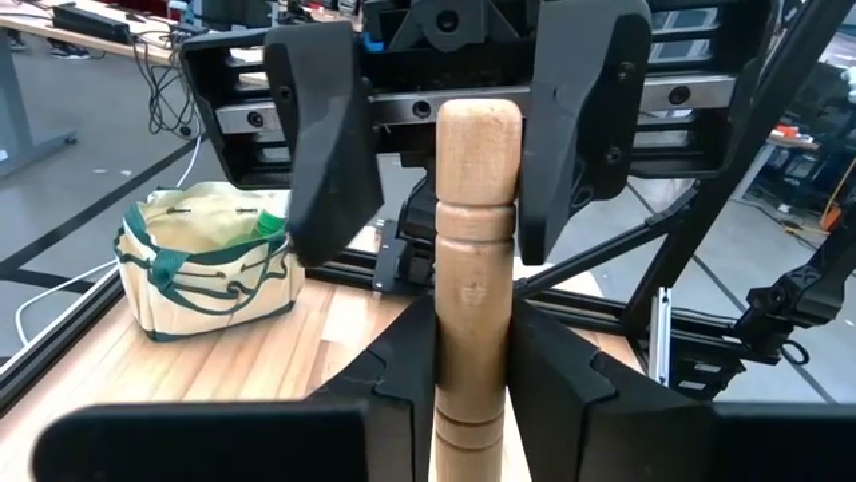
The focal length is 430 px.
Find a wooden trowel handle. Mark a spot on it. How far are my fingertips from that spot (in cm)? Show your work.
Where the fingertips would meet: pixel (471, 320), depth: about 11.0 cm
Wooden trowel handle: pixel (476, 255), depth: about 8.8 cm
Forward = object depth - fingertip depth = 8.8 - 11.0 = -2.2 cm
Right of the fingertips: about -0.1 cm
Down from the fingertips: about -1.7 cm
Distance = sqrt(forward^2 + right^2 + down^2) = sqrt((-2.2)^2 + (-0.1)^2 + (-1.7)^2) = 2.8 cm
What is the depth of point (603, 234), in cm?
310.1
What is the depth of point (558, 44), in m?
0.114
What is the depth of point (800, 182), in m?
4.549
